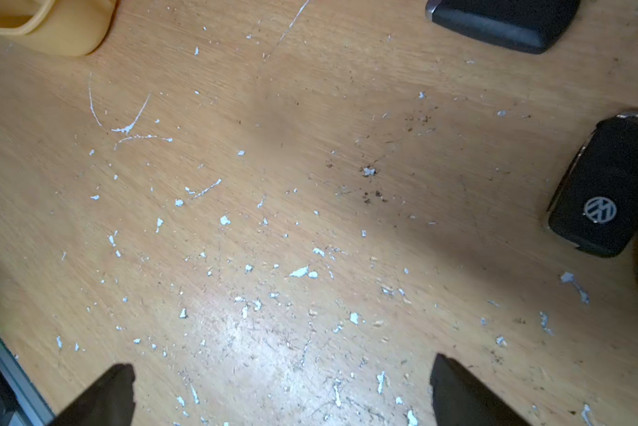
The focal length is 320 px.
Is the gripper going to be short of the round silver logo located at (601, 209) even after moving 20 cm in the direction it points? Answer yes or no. No.
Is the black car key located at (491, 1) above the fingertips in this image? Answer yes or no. Yes.
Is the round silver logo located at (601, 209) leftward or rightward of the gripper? right
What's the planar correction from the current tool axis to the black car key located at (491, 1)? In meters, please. right by 0.125; up by 0.101
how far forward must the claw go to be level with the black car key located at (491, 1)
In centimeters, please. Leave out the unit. 15.3
